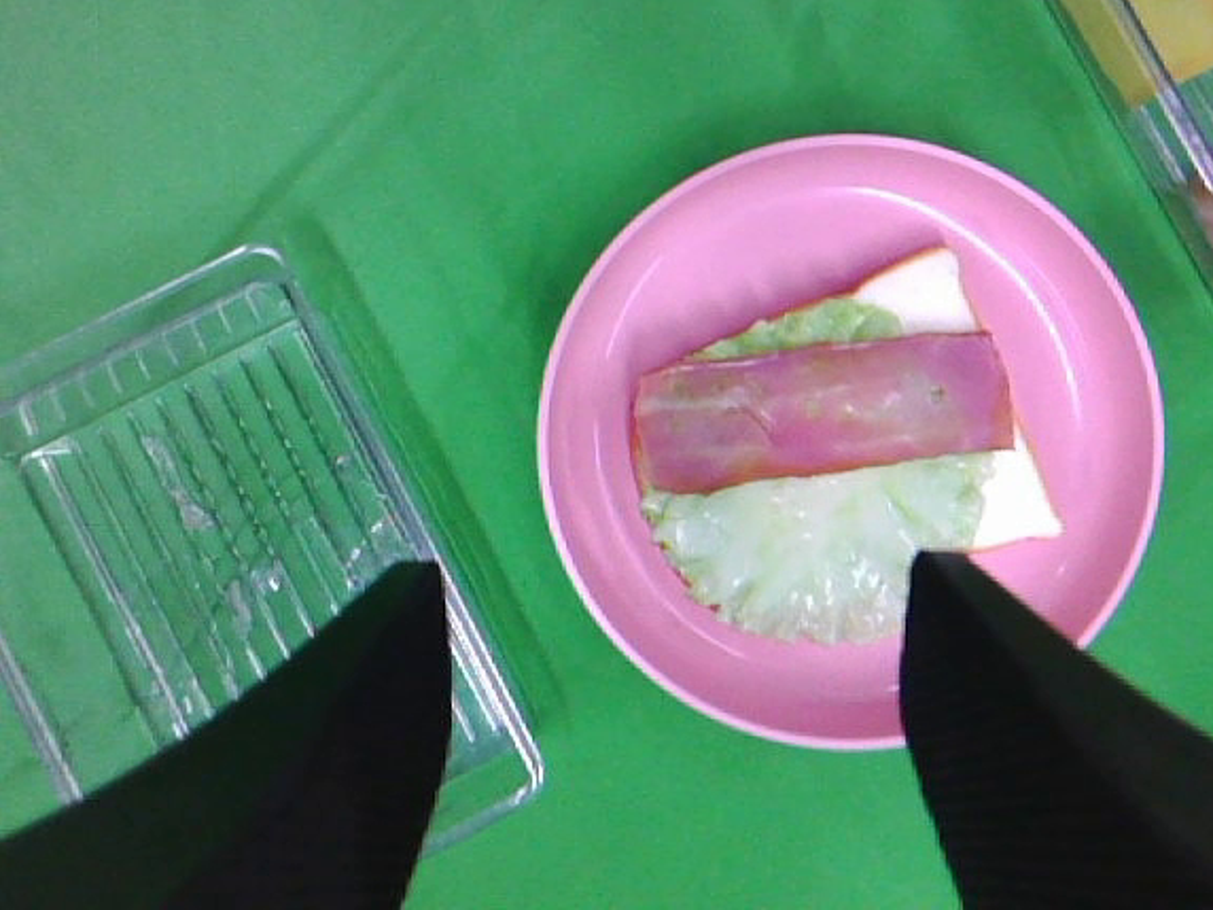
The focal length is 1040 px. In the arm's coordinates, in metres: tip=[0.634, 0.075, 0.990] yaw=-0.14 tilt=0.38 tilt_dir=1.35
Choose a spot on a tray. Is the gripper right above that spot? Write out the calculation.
Tray: pixel (202, 491)
Where the gripper would land: (636, 462)
Gap right in the picture: about -0.152 m
Gap up in the picture: about -0.014 m
Picture right, in the arm's axes = (cos(yaw), sin(yaw)) = (cos(-0.14), sin(-0.14)) = (0.990, -0.140)
Picture up, in the arm's axes = (-sin(yaw), cos(yaw)) = (0.140, 0.990)
Move = gap right * picture right + gap up * picture up = -0.152 * (0.990, -0.140) + (-0.014) * (0.140, 0.990) = (-0.152, 0.007) m
Goal = tip + move = (0.634, 0.075) + (-0.152, 0.007) = (0.482, 0.082) m
Length of the move = sqrt((-0.152)^2 + 0.007^2) = 0.152 m
Lined up (within 0.02 m)? 0.152 >= 0.02, so no
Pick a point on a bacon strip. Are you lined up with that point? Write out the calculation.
Bacon strip: pixel (811, 410)
Where the gripper would land: (636, 462)
Gap right in the picture: about 0.058 m
Gap up in the picture: about 0.018 m
Picture right, in the arm's axes = (cos(yaw), sin(yaw)) = (cos(-0.14), sin(-0.14)) = (0.990, -0.140)
Picture up, in the arm's axes = (-sin(yaw), cos(yaw)) = (0.140, 0.990)
Move = gap right * picture right + gap up * picture up = 0.058 * (0.990, -0.140) + 0.018 * (0.140, 0.990) = (0.060, 0.010) m
Goal = tip + move = (0.634, 0.075) + (0.060, 0.010) = (0.694, 0.085) m
Length of the move = sqrt(0.060^2 + 0.010^2) = 0.061 m
Lined up (within 0.02 m)? 0.061 >= 0.02, so no
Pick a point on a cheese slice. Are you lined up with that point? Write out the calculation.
Cheese slice: pixel (1197, 13)
Where the gripper would land: (636, 462)
Gap right in the picture: about 0.164 m
Gap up in the picture: about 0.139 m
Picture right, in the arm's axes = (cos(yaw), sin(yaw)) = (cos(-0.14), sin(-0.14)) = (0.990, -0.140)
Picture up, in the arm's axes = (-sin(yaw), cos(yaw)) = (0.140, 0.990)
Move = gap right * picture right + gap up * picture up = 0.164 * (0.990, -0.140) + 0.139 * (0.140, 0.990) = (0.182, 0.115) m
Goal = tip + move = (0.634, 0.075) + (0.182, 0.115) = (0.816, 0.190) m
Length of the move = sqrt(0.182^2 + 0.115^2) = 0.215 m
Lined up (within 0.02 m)? 0.215 >= 0.02, so no
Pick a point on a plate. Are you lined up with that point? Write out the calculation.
Plate: pixel (783, 225)
Where the gripper would land: (636, 462)
Gap right in the picture: about 0.051 m
Gap up in the picture: about 0.082 m
Picture right, in the arm's axes = (cos(yaw), sin(yaw)) = (cos(-0.14), sin(-0.14)) = (0.990, -0.140)
Picture up, in the arm's axes = (-sin(yaw), cos(yaw)) = (0.140, 0.990)
Move = gap right * picture right + gap up * picture up = 0.051 * (0.990, -0.140) + 0.082 * (0.140, 0.990) = (0.062, 0.074) m
Goal = tip + move = (0.634, 0.075) + (0.062, 0.074) = (0.696, 0.149) m
Length of the move = sqrt(0.062^2 + 0.074^2) = 0.097 m
Lined up (within 0.02 m)? 0.097 >= 0.02, so no
